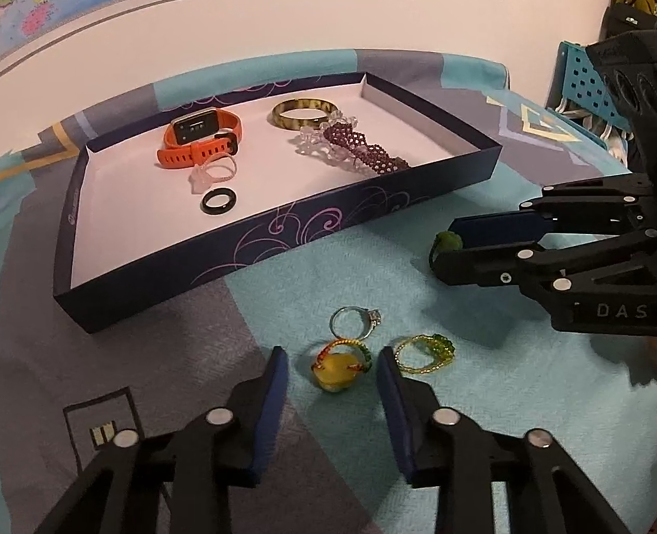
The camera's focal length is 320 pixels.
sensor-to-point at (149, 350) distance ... 13 cm.
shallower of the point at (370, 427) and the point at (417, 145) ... The point at (370, 427).
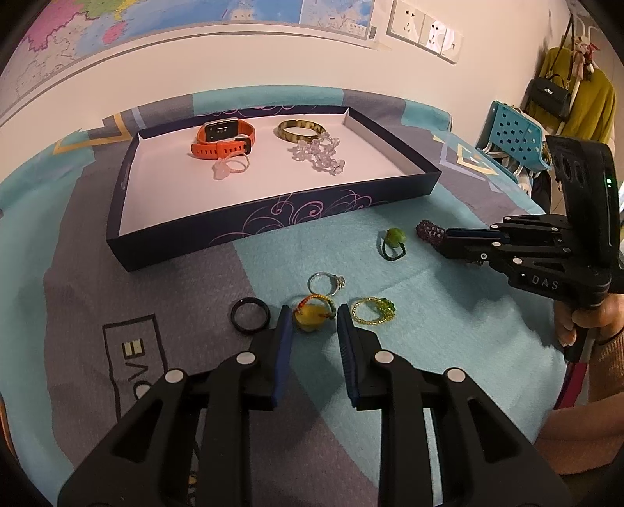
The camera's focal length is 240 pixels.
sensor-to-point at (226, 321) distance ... 12 cm.
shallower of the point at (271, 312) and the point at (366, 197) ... The point at (271, 312).
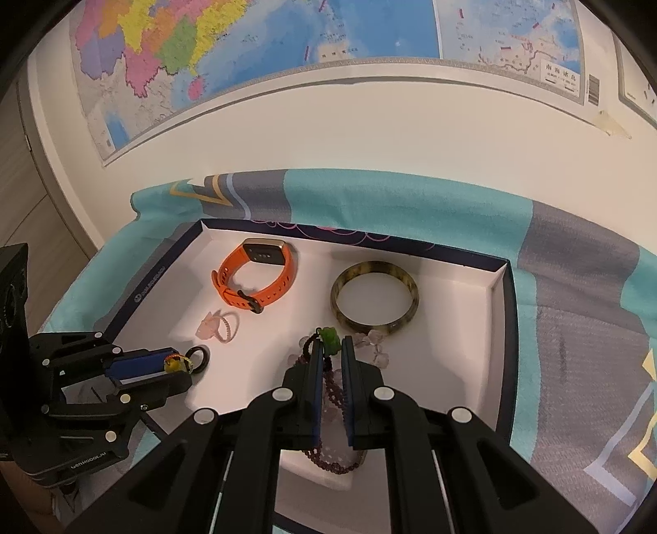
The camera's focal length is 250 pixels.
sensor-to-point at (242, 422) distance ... 6 cm.
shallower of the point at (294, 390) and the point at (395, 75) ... The point at (294, 390).
